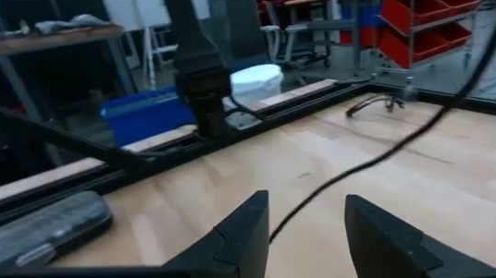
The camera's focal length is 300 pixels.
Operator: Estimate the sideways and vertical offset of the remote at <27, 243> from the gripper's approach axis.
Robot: left by 27.1 centimeters / down by 13.7 centimeters
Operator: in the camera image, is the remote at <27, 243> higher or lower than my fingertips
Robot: lower
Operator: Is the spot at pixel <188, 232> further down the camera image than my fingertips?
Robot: yes
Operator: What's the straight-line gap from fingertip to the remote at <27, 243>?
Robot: 34.1 centimeters
